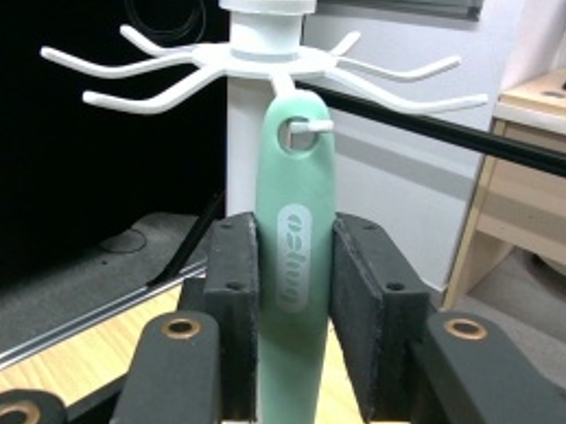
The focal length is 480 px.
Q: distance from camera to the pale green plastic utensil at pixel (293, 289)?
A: about 0.11 meters
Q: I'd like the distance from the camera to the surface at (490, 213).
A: about 1.46 meters
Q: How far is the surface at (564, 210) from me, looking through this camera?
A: about 1.32 meters
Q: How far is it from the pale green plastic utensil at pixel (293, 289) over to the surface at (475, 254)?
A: about 1.66 meters
